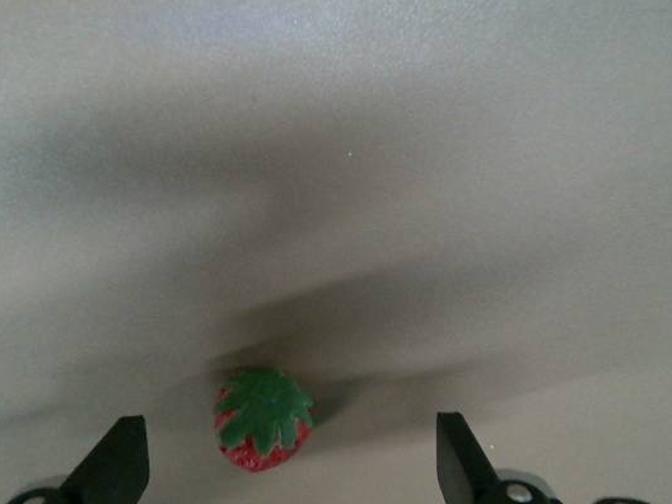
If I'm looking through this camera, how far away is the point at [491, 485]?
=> 0.112 metres
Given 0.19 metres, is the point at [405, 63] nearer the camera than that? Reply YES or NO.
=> YES
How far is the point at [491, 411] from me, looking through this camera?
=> 0.175 metres
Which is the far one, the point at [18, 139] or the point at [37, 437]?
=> The point at [37, 437]
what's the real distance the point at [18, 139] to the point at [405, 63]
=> 0.110 metres
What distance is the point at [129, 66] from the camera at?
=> 0.130 metres
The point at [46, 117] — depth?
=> 0.134 metres
